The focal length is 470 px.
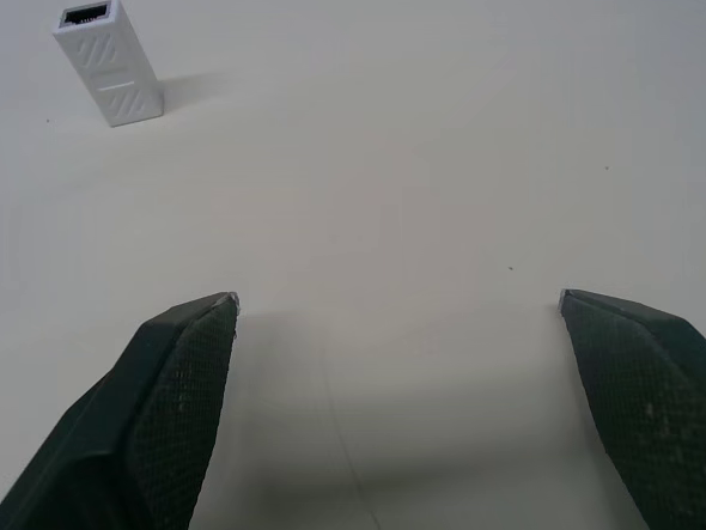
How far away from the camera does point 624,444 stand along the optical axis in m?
0.07

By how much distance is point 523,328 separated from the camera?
10.2cm

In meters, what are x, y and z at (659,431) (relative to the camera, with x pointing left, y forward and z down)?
(-0.044, 0.067, 0.024)

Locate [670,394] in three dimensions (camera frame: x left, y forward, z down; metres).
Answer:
(-0.044, 0.064, 0.018)

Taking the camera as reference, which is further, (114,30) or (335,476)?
(114,30)

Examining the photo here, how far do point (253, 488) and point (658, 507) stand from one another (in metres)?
0.07

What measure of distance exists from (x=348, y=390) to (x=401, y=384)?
0.036ft

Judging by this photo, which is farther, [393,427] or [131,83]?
[131,83]

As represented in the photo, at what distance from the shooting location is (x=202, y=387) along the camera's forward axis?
0.08 meters

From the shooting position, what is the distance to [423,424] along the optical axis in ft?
0.31

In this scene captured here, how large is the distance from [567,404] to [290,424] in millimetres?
56

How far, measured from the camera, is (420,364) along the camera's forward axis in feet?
0.33

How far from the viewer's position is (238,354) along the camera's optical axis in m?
0.10

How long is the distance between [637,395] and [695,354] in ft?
0.04

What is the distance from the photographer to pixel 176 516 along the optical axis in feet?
0.23

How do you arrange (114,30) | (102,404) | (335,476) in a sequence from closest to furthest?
(102,404), (335,476), (114,30)

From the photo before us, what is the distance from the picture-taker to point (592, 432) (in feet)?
0.30

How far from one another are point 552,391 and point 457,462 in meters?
0.02

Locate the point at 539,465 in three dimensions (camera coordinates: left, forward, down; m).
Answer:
(-0.035, 0.088, 0.038)

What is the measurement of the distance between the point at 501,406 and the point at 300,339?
0.147 ft

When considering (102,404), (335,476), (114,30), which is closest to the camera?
(102,404)

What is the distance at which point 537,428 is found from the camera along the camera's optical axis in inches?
3.59

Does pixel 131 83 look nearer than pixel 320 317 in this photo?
No
